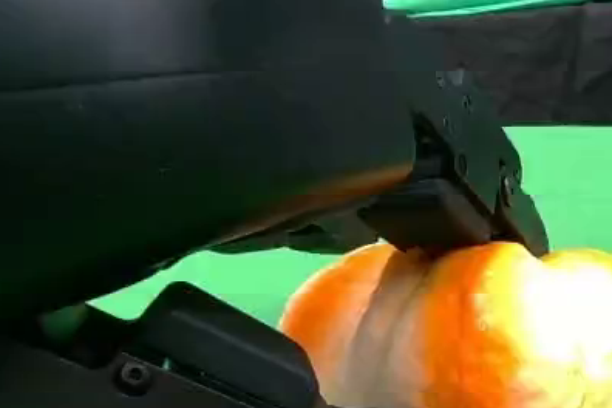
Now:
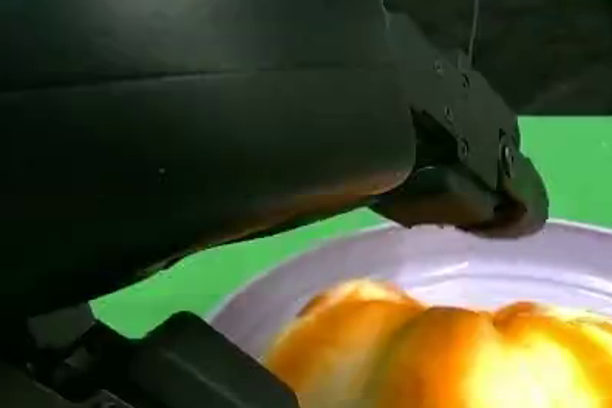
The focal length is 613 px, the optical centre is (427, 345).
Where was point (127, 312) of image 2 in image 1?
out of view
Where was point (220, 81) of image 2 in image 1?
on the gripper
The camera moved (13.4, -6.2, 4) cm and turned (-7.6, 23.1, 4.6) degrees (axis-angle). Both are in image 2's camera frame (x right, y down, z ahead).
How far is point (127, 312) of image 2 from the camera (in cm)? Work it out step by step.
Match in image 1: out of view, so can't triangulate
Estimated depth ~ 22.2 cm
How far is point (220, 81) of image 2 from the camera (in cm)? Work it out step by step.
Match in image 1: it moves with the camera, so can't triangulate
Estimated depth ~ 6.3 cm
